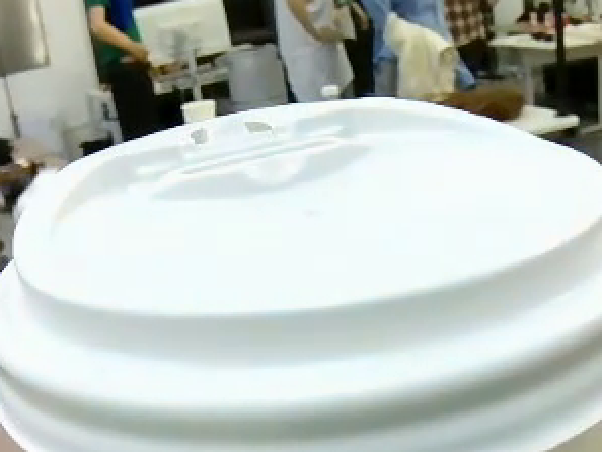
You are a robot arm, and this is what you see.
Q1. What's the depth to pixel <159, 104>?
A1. 456cm

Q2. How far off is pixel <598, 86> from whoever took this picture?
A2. 493cm

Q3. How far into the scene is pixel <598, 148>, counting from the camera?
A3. 487cm

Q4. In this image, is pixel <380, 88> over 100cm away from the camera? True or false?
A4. true

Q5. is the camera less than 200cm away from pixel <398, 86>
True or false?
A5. false

